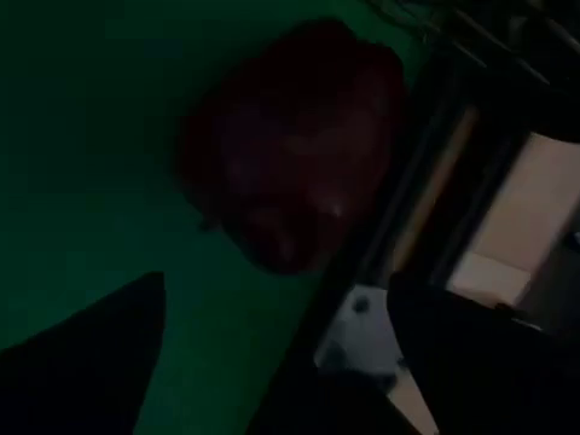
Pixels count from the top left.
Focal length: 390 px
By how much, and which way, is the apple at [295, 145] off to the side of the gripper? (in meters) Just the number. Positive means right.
0.007
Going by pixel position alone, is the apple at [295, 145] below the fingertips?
no
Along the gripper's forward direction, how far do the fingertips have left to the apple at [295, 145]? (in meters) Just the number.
0.036
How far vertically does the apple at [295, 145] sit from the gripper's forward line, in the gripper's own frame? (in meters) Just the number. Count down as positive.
-0.032
